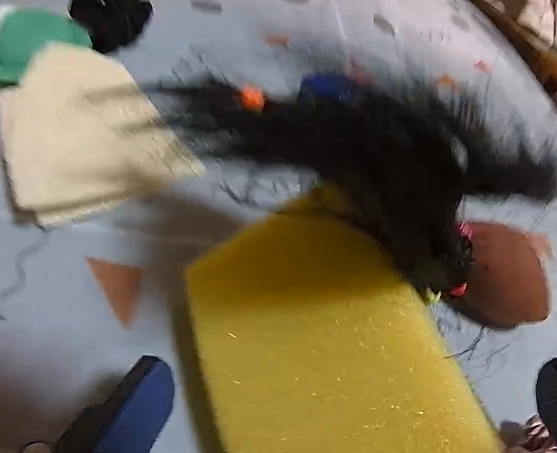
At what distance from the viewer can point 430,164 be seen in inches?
4.12

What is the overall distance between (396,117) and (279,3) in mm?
358

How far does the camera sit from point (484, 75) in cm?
43.4

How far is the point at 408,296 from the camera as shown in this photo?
0.114 m

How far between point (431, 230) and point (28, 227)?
16.0cm

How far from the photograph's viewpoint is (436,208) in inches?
4.19

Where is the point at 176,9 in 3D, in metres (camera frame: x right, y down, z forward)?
(-0.097, -0.189, 0.352)

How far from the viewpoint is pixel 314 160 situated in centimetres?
11.8

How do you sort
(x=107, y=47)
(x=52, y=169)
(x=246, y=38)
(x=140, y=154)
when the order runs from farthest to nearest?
(x=246, y=38)
(x=107, y=47)
(x=140, y=154)
(x=52, y=169)

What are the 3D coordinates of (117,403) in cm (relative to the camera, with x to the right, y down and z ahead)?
(-3.8, 3.9, 9.0)

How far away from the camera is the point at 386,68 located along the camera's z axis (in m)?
0.365

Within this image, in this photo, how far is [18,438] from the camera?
0.373 ft

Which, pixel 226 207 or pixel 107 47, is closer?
pixel 226 207

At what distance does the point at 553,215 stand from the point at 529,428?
0.217m

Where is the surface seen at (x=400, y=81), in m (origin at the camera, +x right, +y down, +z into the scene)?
(0.102, -0.126, 0.357)

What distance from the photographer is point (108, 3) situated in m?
0.250

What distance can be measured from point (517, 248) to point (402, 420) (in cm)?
13.6

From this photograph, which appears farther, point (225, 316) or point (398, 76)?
point (398, 76)

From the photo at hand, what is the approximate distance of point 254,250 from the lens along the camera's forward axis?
146 mm

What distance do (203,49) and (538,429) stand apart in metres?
0.319

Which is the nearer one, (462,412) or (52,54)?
(462,412)

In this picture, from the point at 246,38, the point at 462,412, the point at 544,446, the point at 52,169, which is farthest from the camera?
the point at 246,38
